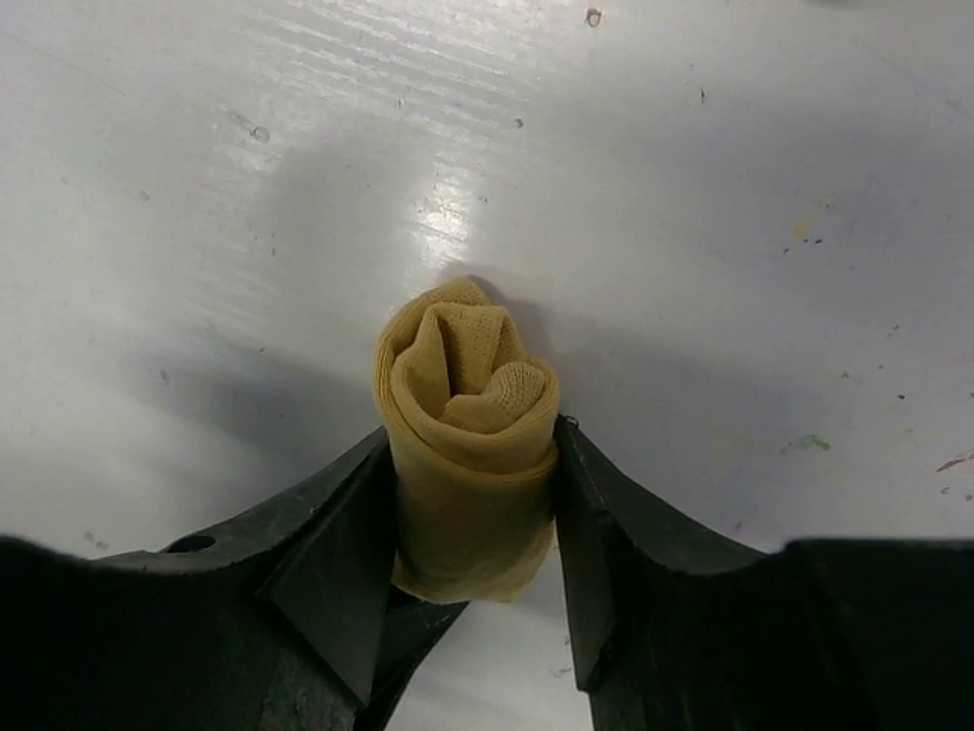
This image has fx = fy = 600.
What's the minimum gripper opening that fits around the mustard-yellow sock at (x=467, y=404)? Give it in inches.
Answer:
1.3
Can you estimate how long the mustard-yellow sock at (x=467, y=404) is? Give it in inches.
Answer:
2.9
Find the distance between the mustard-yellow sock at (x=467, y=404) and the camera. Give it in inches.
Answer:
4.8
